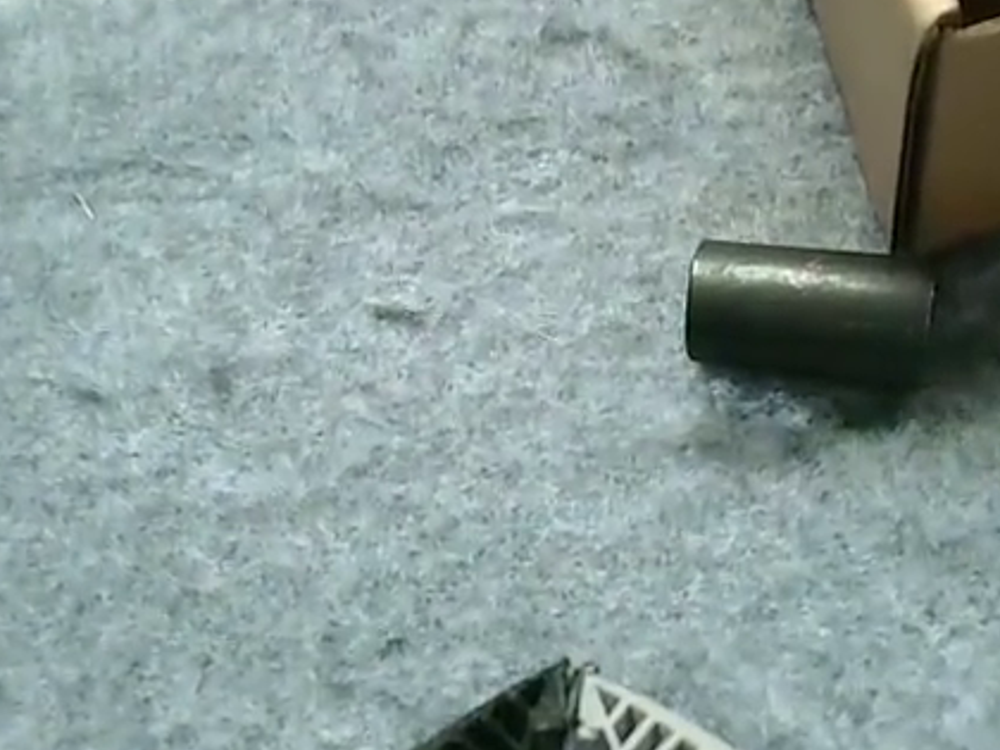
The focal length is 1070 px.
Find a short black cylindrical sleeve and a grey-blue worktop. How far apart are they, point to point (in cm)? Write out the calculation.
Short black cylindrical sleeve: at (808, 313), depth ≈ 14.9 cm
Grey-blue worktop: at (234, 394), depth ≈ 18.0 cm
Difference across the image ≈ 9.1 cm
Depth difference = 18.0 - 14.9 = 3.1 cm
Total distance = sqrt(difference across the image^2 + depth difference^2) = sqrt(9.1^2 + 3.1^2) = 9.6 cm
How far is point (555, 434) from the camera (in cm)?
16.7
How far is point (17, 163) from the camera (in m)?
0.201
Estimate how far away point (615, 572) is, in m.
0.160
